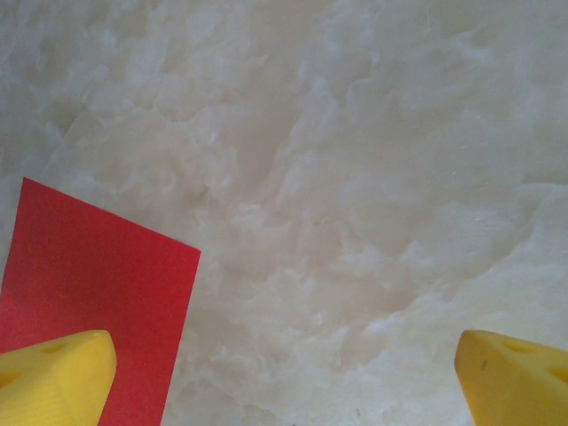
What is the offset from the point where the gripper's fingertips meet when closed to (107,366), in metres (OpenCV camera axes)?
(-0.047, 0.004, -0.002)

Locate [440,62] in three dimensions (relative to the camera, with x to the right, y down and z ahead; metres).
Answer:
(0.065, -0.064, 0.143)

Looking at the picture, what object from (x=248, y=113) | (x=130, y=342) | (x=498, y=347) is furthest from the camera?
(x=130, y=342)

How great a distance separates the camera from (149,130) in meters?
0.219

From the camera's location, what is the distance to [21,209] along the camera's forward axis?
0.284 m

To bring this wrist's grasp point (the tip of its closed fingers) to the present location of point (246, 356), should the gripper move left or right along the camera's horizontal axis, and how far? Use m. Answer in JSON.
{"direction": "left", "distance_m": 0.020}

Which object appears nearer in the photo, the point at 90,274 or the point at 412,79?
the point at 412,79

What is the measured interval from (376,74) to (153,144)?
0.454ft

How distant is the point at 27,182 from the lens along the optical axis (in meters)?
0.282

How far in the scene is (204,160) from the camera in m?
0.198

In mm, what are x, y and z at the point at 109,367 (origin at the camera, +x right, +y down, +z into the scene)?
(-47, 40, 92)

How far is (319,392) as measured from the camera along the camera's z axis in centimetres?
16.3

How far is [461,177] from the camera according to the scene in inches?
5.47

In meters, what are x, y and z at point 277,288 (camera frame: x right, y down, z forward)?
(-0.003, 0.036, 0.175)

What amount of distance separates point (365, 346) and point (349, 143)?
92 mm

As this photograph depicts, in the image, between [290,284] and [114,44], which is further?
[114,44]

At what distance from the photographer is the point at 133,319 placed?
0.719 ft

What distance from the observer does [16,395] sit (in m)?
0.062

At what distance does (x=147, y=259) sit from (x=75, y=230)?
0.076 meters

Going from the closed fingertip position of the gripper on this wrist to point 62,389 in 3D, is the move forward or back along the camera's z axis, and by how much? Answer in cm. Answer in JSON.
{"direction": "back", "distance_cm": 2.0}

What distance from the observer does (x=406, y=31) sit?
0.150 metres

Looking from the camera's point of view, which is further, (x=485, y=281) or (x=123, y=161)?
(x=123, y=161)

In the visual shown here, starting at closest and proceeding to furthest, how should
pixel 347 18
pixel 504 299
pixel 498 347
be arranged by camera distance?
pixel 498 347, pixel 504 299, pixel 347 18

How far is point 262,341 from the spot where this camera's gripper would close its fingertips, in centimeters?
9.0

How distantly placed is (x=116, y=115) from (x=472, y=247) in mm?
225

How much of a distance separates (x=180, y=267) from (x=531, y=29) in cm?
19.7

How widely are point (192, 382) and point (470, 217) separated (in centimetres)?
16.8
